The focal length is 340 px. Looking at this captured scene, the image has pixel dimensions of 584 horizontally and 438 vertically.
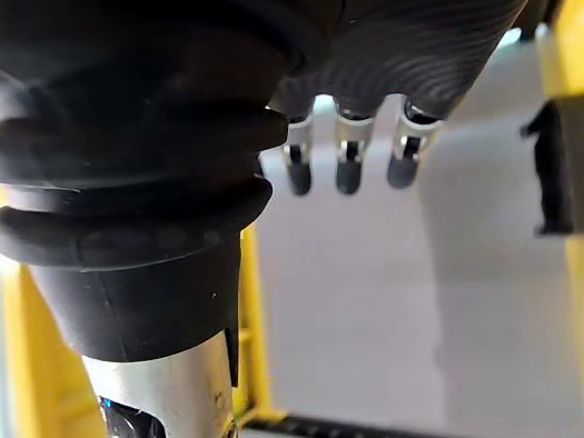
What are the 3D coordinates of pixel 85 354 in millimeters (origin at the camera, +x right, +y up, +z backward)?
(-43, -29, -72)

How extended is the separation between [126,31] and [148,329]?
5.3 cm

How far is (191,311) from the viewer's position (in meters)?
0.072

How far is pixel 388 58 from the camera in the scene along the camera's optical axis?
0.081m

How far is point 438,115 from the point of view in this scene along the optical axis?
111 mm

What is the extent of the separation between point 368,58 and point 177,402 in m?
0.092

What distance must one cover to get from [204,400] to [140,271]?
3.9 cm

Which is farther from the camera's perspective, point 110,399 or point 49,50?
point 110,399

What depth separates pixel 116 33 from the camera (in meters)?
0.044

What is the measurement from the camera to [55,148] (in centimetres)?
5.0

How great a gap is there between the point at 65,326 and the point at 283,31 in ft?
0.227

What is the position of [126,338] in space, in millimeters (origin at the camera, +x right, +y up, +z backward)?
(-34, -24, -70)

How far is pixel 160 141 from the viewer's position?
0.052m

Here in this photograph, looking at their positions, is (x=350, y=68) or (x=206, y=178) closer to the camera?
(x=206, y=178)

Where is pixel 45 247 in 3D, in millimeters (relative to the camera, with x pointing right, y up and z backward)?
(-40, -5, -57)

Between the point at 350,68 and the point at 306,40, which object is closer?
the point at 306,40

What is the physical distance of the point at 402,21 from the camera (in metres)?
0.070

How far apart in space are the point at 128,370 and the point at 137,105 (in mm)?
56

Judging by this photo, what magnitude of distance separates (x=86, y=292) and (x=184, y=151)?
3.4cm

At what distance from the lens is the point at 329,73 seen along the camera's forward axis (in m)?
0.089

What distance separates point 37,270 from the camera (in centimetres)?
6.2
